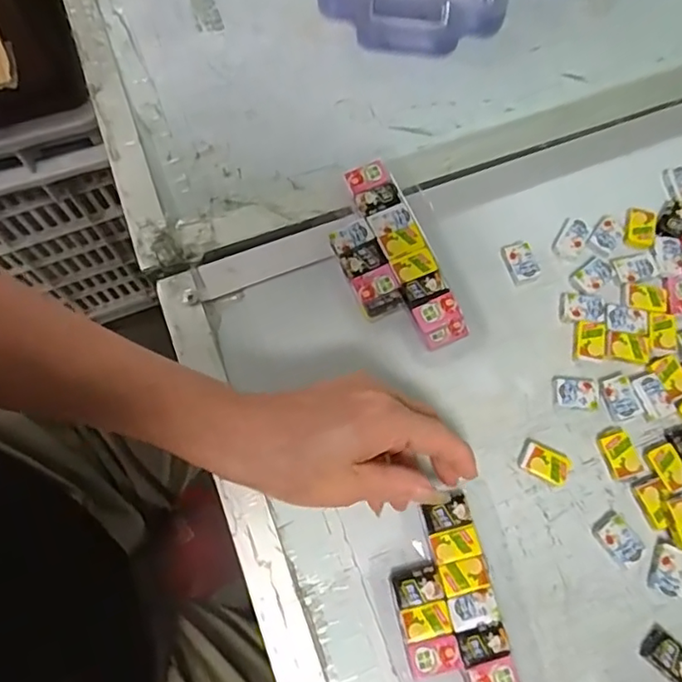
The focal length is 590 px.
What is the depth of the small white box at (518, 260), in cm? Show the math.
Endpoints: (512, 243), (529, 281)
Actual size ≈ 2.7 cm
Apparent size = √((529 − 512)² + (281 − 243)²) = 42 px
Distance = focal length × actual size / apparent size = 590 × 2.7 / 42 = 37.9 cm
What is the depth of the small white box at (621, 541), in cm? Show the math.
Endpoints: (600, 517), (637, 561)
Actual size ≈ 3.2 cm
Apparent size = √((637 − 600)² + (561 − 517)²) = 57 px
Distance = focal length × actual size / apparent size = 590 × 3.2 / 57 = 33.1 cm
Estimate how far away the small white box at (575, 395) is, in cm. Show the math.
Endpoints: (553, 391), (598, 395)
Actual size ≈ 2.8 cm
Apparent size = √((598 − 553)² + (395 − 391)²) = 45 px
Distance = focal length × actual size / apparent size = 590 × 2.8 / 45 = 36.7 cm
